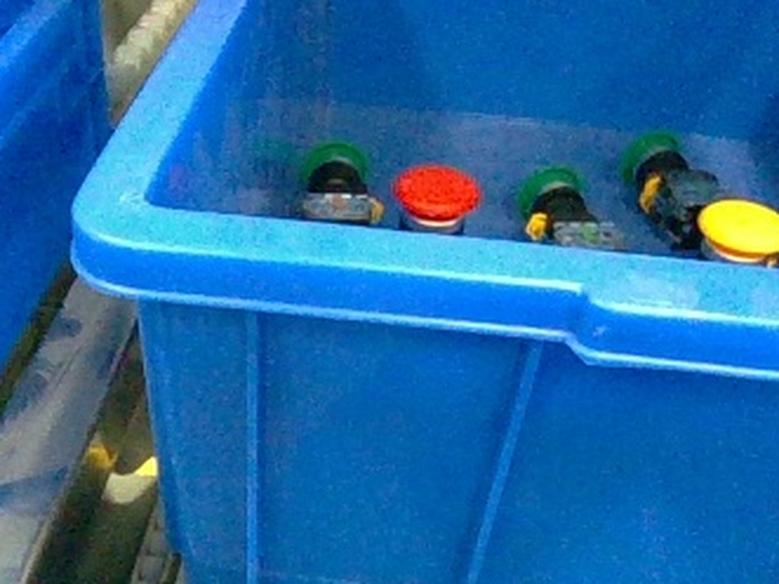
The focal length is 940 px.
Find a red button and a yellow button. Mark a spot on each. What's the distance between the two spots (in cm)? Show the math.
Red button: at (431, 191), depth ≈ 45.3 cm
Yellow button: at (747, 231), depth ≈ 45.0 cm
Gap in the image plane ≈ 15.3 cm
Depth gap = 45.3 − 45.0 = 0.3 cm
Straight-line distance = √(gap in the image plane² + depth gap²) = √(15.3² + 0.3²) = 15.3 cm
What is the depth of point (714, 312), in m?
0.189
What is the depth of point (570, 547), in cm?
26.3
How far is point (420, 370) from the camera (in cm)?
22.3
